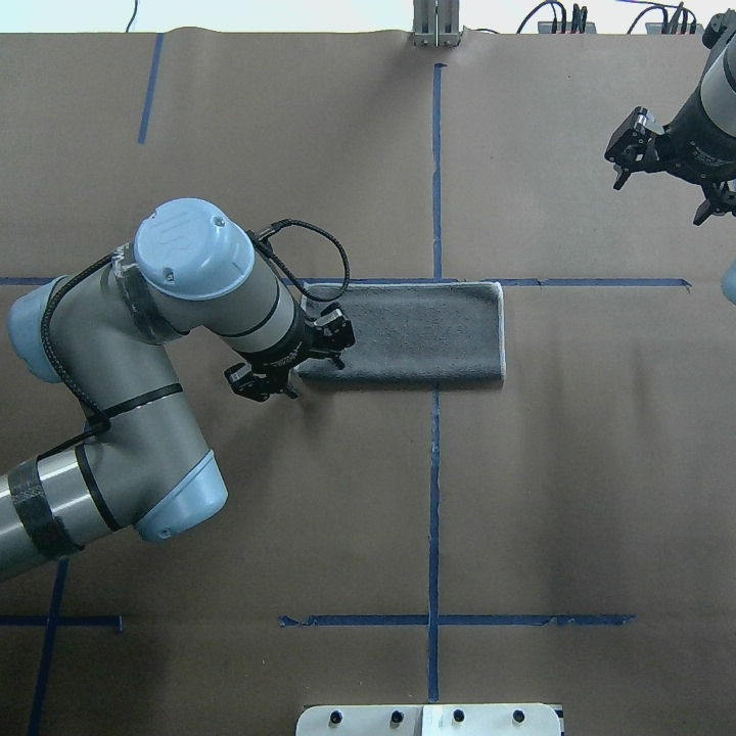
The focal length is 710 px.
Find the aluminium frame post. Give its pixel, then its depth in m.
(435, 23), 0.991 m
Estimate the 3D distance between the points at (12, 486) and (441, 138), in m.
0.675
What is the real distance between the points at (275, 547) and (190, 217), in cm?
40.1
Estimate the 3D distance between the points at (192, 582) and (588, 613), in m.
0.424
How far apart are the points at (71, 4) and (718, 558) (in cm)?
130.3
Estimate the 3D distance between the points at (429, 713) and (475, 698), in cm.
5.7
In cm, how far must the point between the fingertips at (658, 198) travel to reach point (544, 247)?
19.1
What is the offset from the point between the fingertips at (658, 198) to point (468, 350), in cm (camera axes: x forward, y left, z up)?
9.9, 19.9, -15.8
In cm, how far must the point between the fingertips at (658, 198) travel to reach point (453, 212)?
28.3
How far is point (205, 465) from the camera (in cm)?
57.7
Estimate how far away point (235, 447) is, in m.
0.822
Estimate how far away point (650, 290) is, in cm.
89.8
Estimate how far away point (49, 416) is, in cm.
82.8
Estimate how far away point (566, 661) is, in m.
0.740
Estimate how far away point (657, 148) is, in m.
0.675
